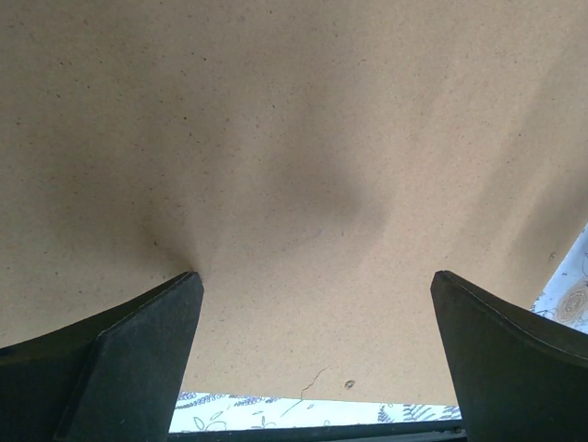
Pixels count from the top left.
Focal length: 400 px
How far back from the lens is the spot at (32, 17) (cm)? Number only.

11.0

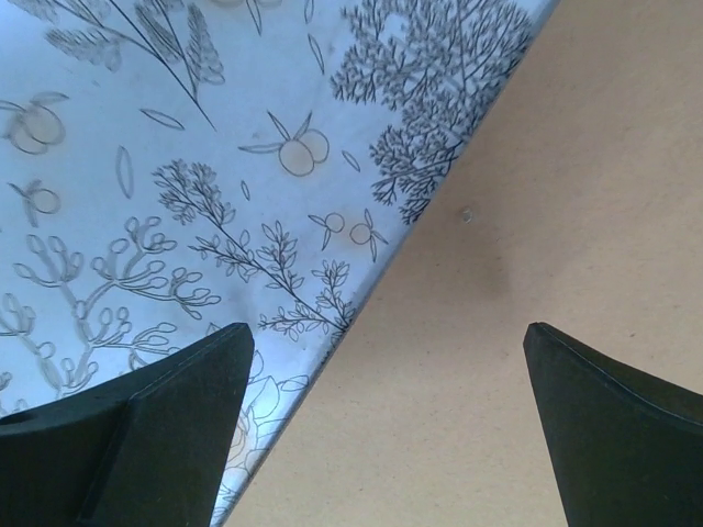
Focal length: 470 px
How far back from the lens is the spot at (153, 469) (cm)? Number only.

9.1

